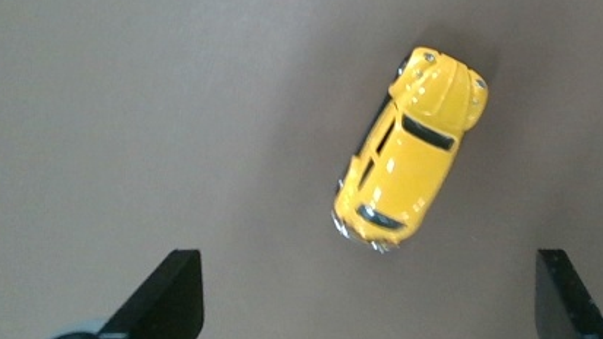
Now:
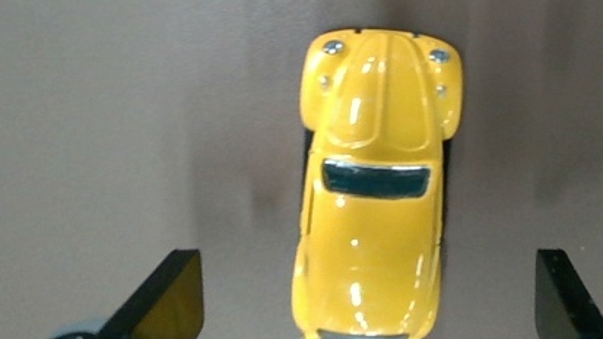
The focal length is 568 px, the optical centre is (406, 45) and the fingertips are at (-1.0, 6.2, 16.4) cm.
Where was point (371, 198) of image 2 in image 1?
[423, 142]
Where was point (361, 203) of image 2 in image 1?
[416, 142]
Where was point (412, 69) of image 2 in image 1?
[465, 85]
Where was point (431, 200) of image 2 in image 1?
[450, 156]
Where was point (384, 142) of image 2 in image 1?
[438, 117]
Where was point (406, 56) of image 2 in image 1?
[464, 77]
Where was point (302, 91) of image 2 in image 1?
[402, 73]
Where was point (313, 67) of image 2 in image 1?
[413, 63]
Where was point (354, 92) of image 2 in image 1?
[431, 85]
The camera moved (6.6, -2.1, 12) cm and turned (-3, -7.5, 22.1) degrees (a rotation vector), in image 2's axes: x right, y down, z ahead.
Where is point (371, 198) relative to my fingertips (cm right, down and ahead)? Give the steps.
Same point in image 1: (423, 142)
Lens distortion: small
Corrected for the turn = (423, 142) rotated by (3, 7.5, -22.1) degrees = (526, 86)
Disparity in x = 526 - 371 = 155 px
Pixels from centre = 526 - 406 = 120 px
Depth = (focal length * move right - pixels from centre * move ahead) / disparity = (568 * 6.6 - 120 * 12) / 155 = (3748.8 - 1440) / 155 = 2308.8 / 155 = 14.9 cm
Right of the camera = (x - centre x) * depth / focal length = (371 - 406) * 14.9 / 568 = -0.9 cm
Down from the camera = (y - centre y) * depth / focal length = (198 - 45) * 14.9 / 568 = 4.0 cm
Offset = (right, down, depth) - fingertips = (-0.9, 4.0, 14.9) - (-1.0, 6.2, 16.4) = (0.1, -2.2, -1.5) cm
Between the fingers? no
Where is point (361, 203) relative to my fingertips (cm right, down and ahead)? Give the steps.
Same point in image 1: (416, 142)
Lens distortion: small
Corrected for the turn = (416, 142) rotated by (3, 7.5, -22.1) degrees = (519, 88)
Disparity in x = 519 - 361 = 158 px
Pixels from centre = 519 - 406 = 113 px
Depth = (focal length * move right - pixels from centre * move ahead) / disparity = (568 * 6.6 - 113 * 12) / 158 = (3748.8 - 1356) / 158 = 2392.8 / 158 = 15.1 cm
Right of the camera = (x - centre x) * depth / focal length = (361 - 406) * 15.1 / 568 = -1.2 cm
Down from the camera = (y - centre y) * depth / focal length = (203 - 45) * 15.1 / 568 = 4.2 cm
Offset = (right, down, depth) - fingertips = (-1.2, 4.2, 15.1) - (-1.0, 6.2, 16.4) = (-0.2, -2.0, -1.3) cm
Between the fingers? no
